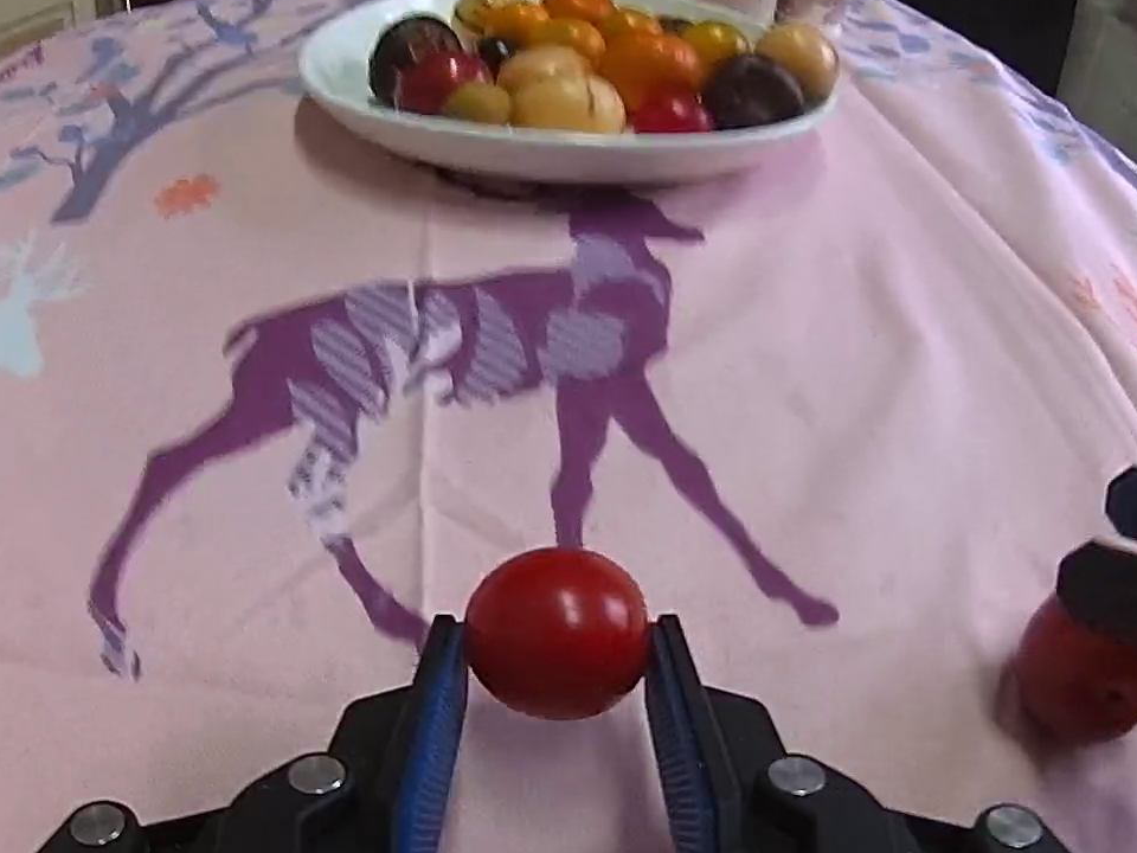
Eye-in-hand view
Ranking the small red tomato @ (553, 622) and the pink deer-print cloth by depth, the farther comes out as the pink deer-print cloth.
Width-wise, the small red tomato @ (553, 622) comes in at 2.8 centimeters.
